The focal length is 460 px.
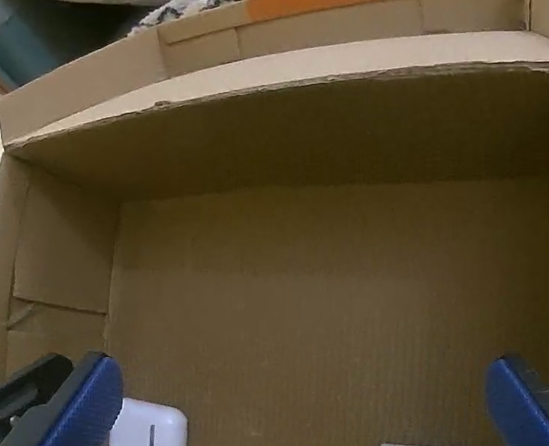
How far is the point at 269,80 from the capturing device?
0.16 m

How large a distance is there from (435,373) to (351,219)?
0.09 m

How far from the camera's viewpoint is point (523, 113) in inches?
5.82

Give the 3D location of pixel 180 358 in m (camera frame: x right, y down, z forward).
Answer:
(-0.058, 0.082, 0.269)

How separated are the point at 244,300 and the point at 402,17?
0.704ft

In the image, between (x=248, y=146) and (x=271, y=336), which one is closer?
(x=248, y=146)

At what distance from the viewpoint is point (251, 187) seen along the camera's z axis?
272mm

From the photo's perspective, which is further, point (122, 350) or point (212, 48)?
point (212, 48)

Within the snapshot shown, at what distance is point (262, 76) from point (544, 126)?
11.2cm

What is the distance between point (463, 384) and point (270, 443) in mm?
106

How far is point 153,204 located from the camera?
308 millimetres

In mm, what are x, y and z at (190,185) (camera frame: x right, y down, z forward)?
(-50, -22, 273)

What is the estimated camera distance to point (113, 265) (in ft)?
1.02

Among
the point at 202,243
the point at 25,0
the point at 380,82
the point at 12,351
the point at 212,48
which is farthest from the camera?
the point at 25,0

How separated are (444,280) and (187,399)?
16.2 cm

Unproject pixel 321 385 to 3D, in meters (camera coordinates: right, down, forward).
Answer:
(0.024, 0.084, 0.228)

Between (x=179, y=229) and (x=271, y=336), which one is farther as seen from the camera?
(x=179, y=229)

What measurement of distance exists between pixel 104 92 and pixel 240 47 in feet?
0.36

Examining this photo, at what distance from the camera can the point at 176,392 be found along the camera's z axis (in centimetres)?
26.4

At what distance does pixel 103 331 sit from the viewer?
299 mm

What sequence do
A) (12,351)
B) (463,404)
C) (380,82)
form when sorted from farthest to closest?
(12,351) > (463,404) > (380,82)

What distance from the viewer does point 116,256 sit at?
12.27 inches

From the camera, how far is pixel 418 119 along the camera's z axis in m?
0.17
